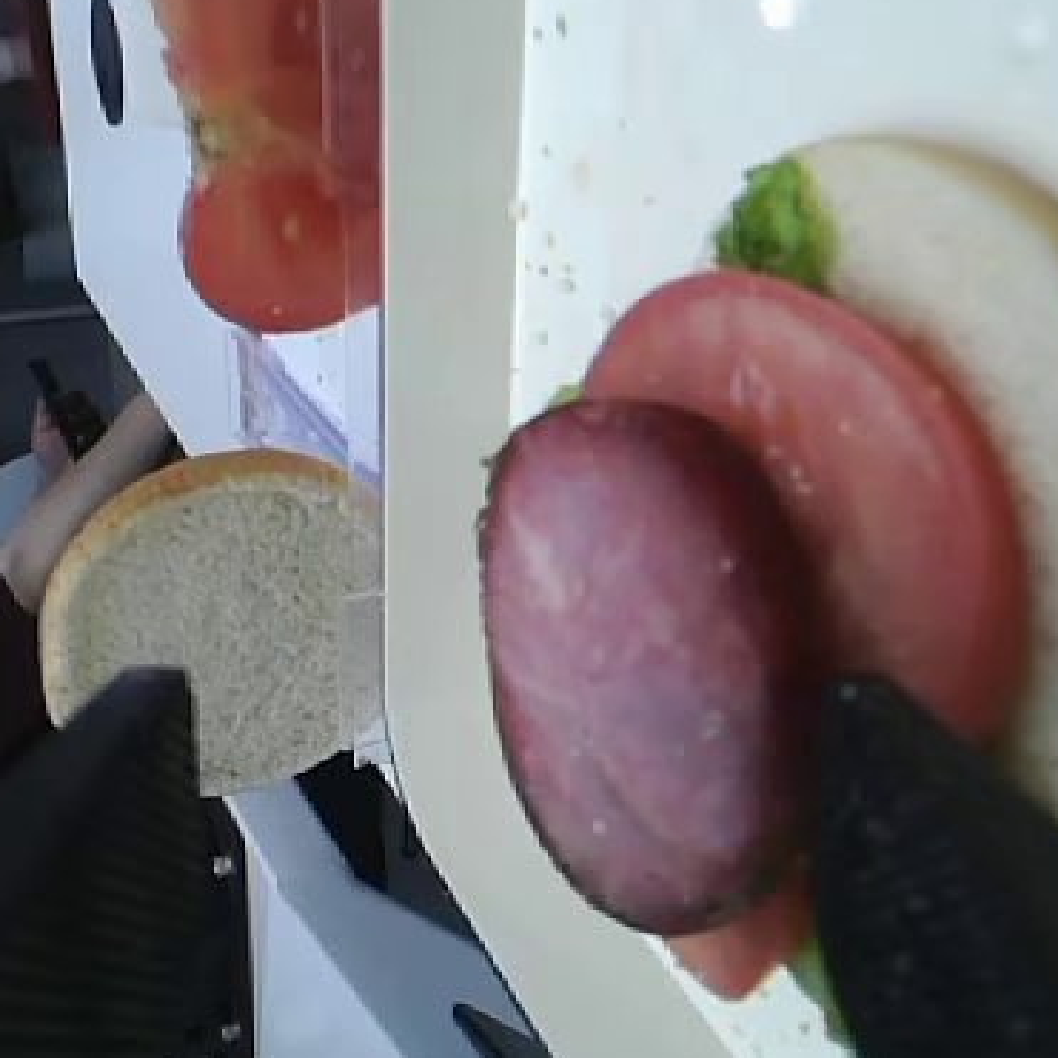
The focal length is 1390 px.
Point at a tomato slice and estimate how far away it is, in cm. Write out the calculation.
Pixel: (879, 457)
Endpoints: (671, 286), (1026, 666)
Apparent span = √((1026 - 671)² + (666 - 286)²) = 520 px
Physical span ≈ 5.5 cm
Distance from the camera = focal length · physical span / apparent span = 1390 · 5.5 / 520 = 14.7 cm
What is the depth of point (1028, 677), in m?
0.141
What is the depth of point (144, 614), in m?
0.306
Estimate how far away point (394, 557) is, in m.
0.285
